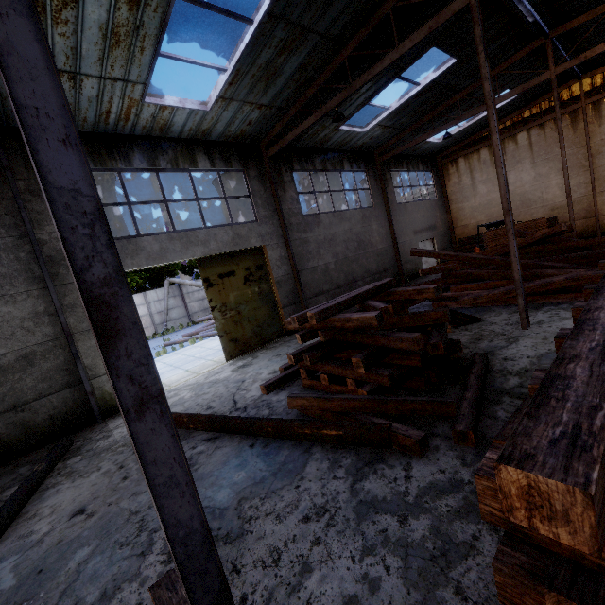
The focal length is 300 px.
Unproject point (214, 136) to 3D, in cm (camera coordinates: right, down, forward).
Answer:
(-316, -593, 1081)

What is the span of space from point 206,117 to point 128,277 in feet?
74.4

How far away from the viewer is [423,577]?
2.60 m

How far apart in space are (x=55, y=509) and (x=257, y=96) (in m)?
11.1

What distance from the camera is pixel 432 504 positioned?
327 centimetres

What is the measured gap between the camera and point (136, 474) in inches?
209

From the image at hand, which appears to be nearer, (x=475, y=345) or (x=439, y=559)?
(x=439, y=559)

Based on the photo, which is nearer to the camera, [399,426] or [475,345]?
[399,426]

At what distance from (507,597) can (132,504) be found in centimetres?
500

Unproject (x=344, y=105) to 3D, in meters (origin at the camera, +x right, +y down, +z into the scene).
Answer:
(1.61, -7.54, 11.57)

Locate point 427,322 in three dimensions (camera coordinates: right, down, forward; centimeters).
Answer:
(259, 42, 625)

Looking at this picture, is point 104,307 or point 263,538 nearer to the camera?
point 104,307

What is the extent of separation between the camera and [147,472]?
189cm

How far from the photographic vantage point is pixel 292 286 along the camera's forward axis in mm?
12969

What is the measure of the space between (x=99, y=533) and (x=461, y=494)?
4.67 metres

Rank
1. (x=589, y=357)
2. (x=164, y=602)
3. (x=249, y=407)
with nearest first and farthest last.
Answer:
(x=589, y=357)
(x=164, y=602)
(x=249, y=407)

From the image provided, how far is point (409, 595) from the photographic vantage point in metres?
2.50

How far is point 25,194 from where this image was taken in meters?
7.64

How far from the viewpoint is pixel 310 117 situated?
1013cm

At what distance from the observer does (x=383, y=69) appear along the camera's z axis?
26.2 ft

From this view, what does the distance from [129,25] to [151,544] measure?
901 cm

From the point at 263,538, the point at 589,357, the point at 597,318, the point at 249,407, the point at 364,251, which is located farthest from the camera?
the point at 364,251

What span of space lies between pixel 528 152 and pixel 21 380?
26.2 metres
